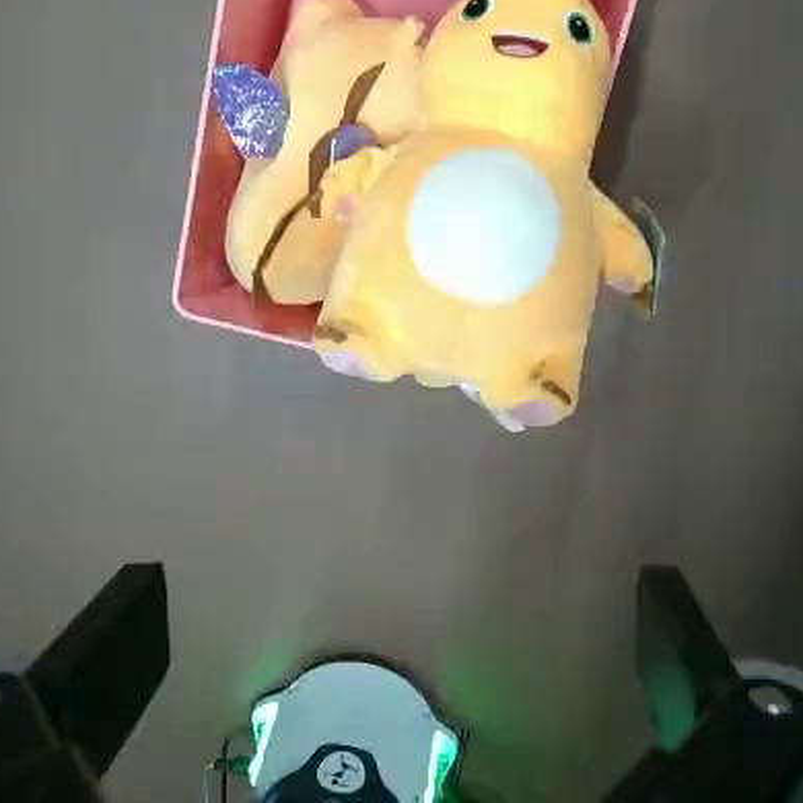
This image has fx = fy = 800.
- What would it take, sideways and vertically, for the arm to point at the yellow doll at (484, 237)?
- Correction is 2.1 centimeters to the right and 6.1 centimeters up.
